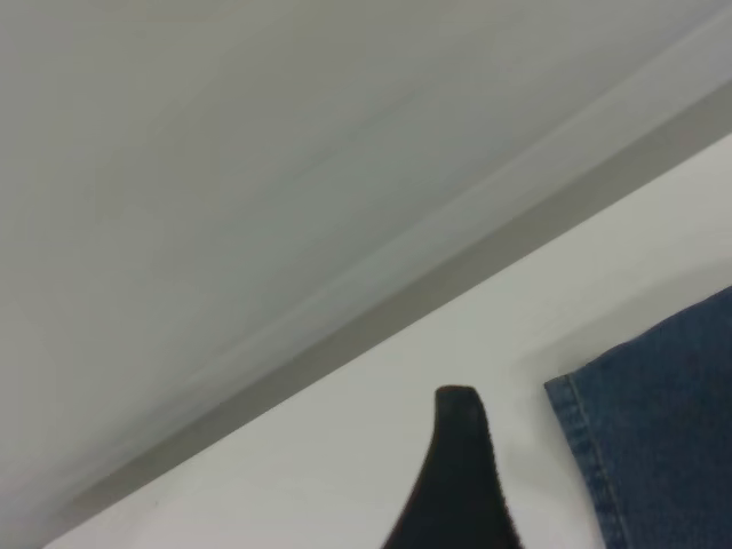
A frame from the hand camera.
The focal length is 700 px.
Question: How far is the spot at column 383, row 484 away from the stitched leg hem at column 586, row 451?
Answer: About 0.147 m.

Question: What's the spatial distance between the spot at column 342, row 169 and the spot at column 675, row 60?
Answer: About 0.241 m.

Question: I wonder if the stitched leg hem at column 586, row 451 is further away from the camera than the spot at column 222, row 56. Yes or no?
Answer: Yes.

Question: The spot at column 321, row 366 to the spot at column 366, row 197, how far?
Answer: About 0.159 m.

